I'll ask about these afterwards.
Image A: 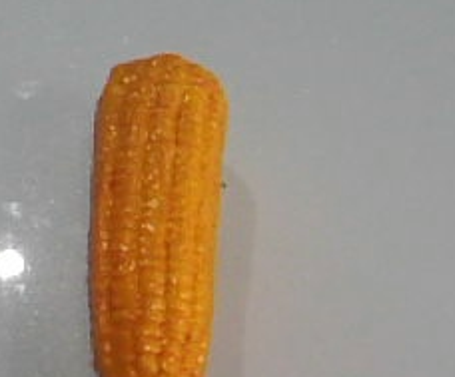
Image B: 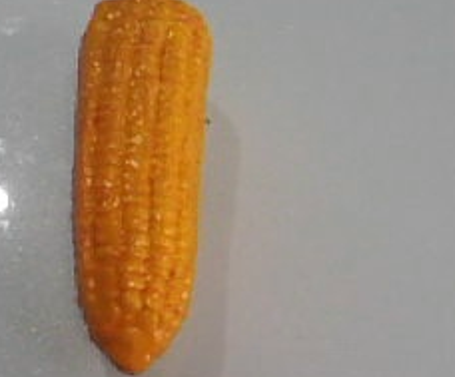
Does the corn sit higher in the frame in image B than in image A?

yes

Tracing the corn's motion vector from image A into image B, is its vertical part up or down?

up

